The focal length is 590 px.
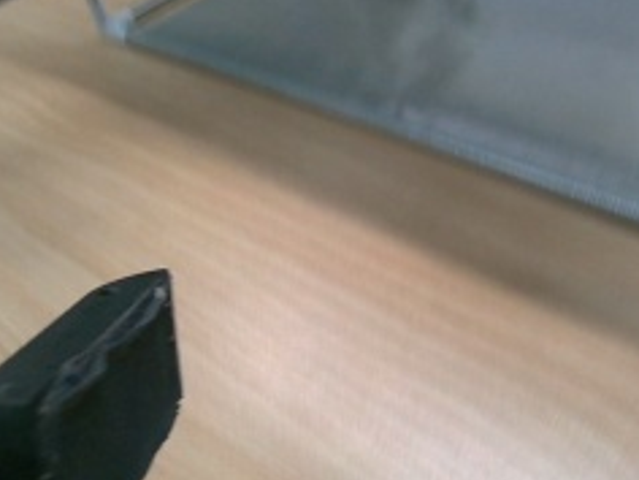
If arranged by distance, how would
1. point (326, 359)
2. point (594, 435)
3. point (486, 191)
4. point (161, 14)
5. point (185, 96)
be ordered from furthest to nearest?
point (161, 14) → point (185, 96) → point (486, 191) → point (326, 359) → point (594, 435)

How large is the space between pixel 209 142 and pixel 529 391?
0.732 feet

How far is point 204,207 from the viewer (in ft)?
0.989

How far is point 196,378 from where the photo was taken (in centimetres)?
23.1

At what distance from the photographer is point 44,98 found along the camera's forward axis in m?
0.412

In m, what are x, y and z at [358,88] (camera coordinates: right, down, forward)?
(0.024, -0.088, 0.347)

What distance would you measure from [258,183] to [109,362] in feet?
0.783

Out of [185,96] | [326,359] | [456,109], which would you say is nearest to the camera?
[326,359]

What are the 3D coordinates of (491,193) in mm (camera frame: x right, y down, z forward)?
(80, -21, 267)

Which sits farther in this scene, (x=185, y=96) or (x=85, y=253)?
(x=185, y=96)

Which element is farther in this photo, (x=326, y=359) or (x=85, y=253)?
(x=85, y=253)

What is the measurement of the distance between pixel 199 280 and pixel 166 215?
5.1 centimetres

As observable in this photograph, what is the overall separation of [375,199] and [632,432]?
5.89 inches

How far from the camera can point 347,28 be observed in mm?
398

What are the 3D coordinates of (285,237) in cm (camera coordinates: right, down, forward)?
(-1.5, -0.1, 27.6)

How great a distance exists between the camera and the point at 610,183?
255 mm

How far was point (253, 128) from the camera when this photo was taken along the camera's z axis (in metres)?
0.340

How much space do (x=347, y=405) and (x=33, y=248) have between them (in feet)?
0.616

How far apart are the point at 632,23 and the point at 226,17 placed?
0.277m

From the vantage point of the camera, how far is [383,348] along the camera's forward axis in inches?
8.77

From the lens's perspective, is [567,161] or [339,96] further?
[339,96]

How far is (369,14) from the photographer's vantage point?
406 millimetres

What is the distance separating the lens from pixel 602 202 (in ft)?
0.813
